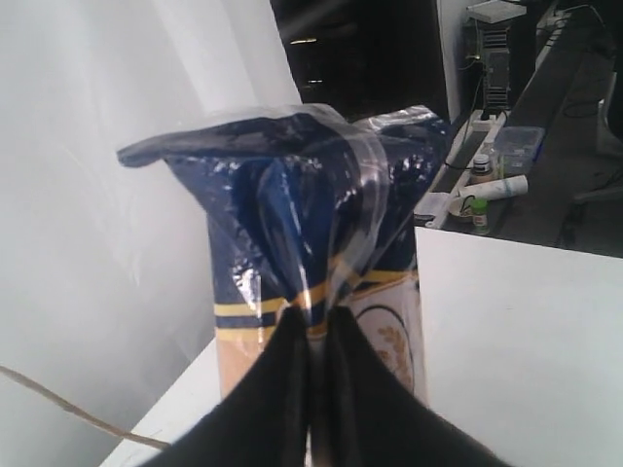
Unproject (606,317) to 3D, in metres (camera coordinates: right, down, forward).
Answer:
(0.332, 0.117, 0.541)

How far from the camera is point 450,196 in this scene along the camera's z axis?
2.131m

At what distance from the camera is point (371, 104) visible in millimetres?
3023

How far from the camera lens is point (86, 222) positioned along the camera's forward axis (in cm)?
59.4

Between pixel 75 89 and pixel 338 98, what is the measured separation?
2677 millimetres

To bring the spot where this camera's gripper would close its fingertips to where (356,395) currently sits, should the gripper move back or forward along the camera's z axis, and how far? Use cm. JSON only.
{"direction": "back", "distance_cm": 4.2}

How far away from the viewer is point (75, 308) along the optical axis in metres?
0.597

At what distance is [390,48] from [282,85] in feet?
6.580

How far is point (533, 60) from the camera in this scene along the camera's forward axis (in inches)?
112.56

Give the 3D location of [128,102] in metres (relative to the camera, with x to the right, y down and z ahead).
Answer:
(-0.233, -0.142, 0.620)

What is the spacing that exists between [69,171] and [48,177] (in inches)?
1.00

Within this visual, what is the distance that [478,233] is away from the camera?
1958 millimetres

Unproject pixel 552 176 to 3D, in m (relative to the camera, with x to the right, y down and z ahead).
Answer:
(1.081, -0.162, 2.156)

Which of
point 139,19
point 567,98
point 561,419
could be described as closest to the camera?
point 561,419

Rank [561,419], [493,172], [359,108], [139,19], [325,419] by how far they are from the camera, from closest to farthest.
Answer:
[325,419] < [561,419] < [139,19] < [493,172] < [359,108]

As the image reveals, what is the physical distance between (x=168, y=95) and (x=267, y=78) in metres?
0.208

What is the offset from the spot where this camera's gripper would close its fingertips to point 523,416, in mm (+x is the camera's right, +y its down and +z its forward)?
(208, 169, 356)

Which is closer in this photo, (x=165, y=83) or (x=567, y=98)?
(x=165, y=83)

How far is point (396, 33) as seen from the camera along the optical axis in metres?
2.587

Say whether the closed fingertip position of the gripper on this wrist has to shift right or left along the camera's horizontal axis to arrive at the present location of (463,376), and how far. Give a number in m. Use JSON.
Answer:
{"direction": "right", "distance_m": 0.167}

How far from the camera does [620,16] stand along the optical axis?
141.7cm

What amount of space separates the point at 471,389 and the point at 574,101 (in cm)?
261.3

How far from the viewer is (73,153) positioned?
22.47 inches

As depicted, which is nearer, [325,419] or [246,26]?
[325,419]

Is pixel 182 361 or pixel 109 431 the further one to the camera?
pixel 182 361

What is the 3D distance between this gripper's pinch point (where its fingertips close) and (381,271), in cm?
2.7

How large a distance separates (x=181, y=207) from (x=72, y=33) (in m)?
0.265
